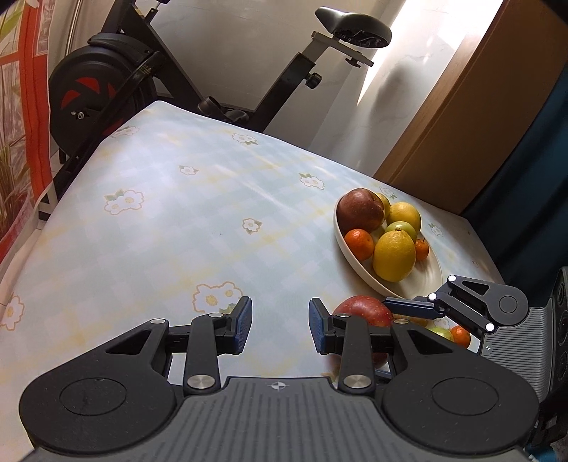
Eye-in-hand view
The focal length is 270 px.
Say how far the spot at pixel (466, 176) is from the spot at pixel (195, 283). [inches] Answer in JSON.
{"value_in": 27.7}

How far is the spot at pixel (321, 216) from the spot at pixel (487, 282), in inches? Answer in JSON.
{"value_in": 9.1}

Is the spot at pixel (487, 282) or is the spot at pixel (466, 176) the farther one from the camera? Answer in JSON.
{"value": "spot at pixel (466, 176)"}

Please determine whether the spot at pixel (411, 245) is closer to the camera than the spot at pixel (279, 181). Answer in JSON.
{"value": true}

whether the spot at pixel (321, 216) is farther from the viewer than the spot at pixel (195, 283)
Answer in JSON.
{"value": true}

I want to know how far the spot at pixel (464, 50) is from the spot at pixel (411, 245). [inches] Answer in JSON.
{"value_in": 19.2}

Depth to the spot at pixel (464, 50), please. [inches] Answer in JSON.
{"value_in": 13.8}

